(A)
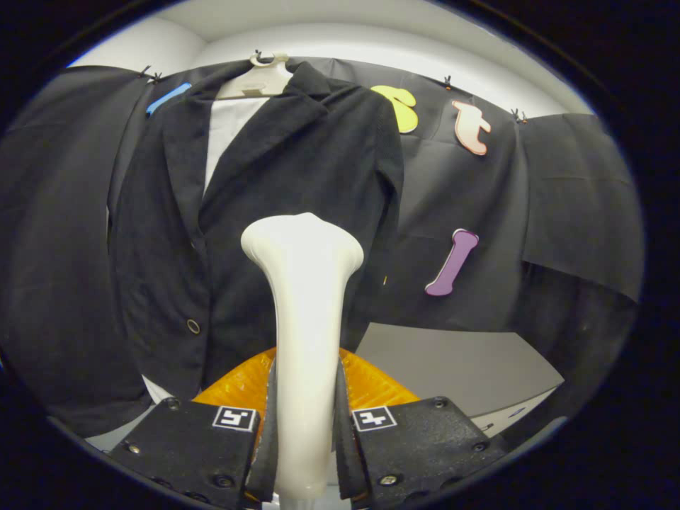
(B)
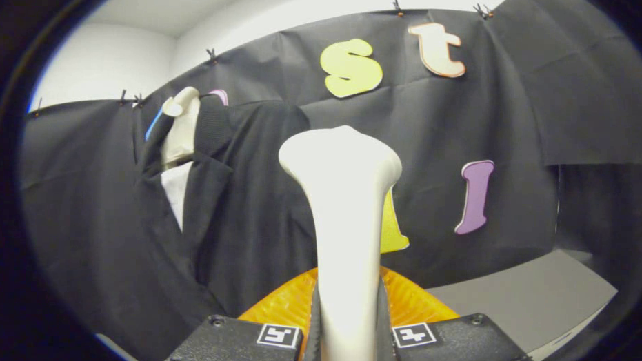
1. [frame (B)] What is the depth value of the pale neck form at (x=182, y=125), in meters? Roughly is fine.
The pale neck form at (x=182, y=125) sits about 0.32 m away.
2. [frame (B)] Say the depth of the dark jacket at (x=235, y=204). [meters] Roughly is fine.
0.27 m.
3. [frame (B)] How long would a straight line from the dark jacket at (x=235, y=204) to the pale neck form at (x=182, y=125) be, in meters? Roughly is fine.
Around 0.20 m, point to point.
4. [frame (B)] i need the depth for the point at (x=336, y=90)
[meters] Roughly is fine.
0.68 m from the camera.
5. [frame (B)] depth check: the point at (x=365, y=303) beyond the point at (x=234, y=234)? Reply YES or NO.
NO.
